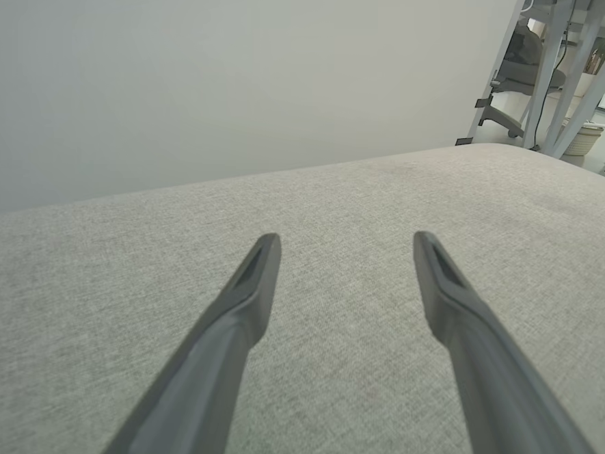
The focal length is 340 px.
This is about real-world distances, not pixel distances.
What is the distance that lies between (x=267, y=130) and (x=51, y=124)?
0.229m

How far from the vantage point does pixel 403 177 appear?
0.990 ft

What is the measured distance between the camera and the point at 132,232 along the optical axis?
0.183m

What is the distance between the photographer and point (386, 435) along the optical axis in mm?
106

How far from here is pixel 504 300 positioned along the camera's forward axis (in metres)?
0.166

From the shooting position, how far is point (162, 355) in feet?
0.402

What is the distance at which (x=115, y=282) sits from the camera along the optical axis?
15.0 cm

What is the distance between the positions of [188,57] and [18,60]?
14.2 cm

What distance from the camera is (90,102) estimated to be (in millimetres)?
329

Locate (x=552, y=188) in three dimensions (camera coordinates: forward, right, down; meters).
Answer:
(0.324, 0.263, -0.041)

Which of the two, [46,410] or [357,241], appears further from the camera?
[357,241]

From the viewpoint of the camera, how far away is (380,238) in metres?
0.203

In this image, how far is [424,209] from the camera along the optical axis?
24.5 cm

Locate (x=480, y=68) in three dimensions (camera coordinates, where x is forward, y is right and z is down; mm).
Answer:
(595, 339, -304)

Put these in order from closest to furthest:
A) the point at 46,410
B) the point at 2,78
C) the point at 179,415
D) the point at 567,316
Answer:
the point at 179,415 < the point at 46,410 < the point at 567,316 < the point at 2,78

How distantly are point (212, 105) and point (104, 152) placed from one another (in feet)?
0.403

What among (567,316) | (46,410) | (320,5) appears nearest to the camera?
(46,410)

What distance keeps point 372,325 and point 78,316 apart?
0.383ft

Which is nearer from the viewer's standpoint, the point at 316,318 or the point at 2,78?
the point at 316,318

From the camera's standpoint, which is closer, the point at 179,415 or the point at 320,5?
the point at 179,415

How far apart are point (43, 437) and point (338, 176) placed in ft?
0.788

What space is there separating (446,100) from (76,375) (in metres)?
0.654

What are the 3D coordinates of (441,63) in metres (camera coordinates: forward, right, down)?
(0.540, 0.235, -0.278)
